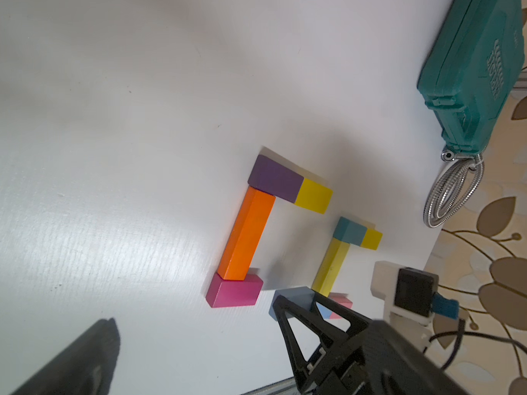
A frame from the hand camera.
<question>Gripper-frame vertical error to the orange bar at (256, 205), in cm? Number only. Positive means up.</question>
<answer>-3.9</answer>
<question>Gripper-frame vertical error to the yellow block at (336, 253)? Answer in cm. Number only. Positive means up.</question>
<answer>-15.3</answer>
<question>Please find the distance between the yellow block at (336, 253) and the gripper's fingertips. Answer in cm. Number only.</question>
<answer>30.0</answer>
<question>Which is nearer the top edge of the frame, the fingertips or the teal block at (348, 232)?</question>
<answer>The teal block at (348, 232)</answer>
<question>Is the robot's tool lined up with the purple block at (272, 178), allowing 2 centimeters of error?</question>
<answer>No</answer>
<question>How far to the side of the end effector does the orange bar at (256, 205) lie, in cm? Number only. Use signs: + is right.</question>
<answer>1.4</answer>
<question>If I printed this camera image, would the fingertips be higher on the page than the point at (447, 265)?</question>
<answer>No</answer>
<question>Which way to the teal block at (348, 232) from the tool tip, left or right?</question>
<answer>right</answer>
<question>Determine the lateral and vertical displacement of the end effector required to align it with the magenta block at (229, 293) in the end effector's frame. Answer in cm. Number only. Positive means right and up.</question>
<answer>[-1.3, -11.7]</answer>
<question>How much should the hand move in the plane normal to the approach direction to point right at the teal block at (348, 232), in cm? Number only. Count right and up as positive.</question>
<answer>[15.1, -12.9]</answer>
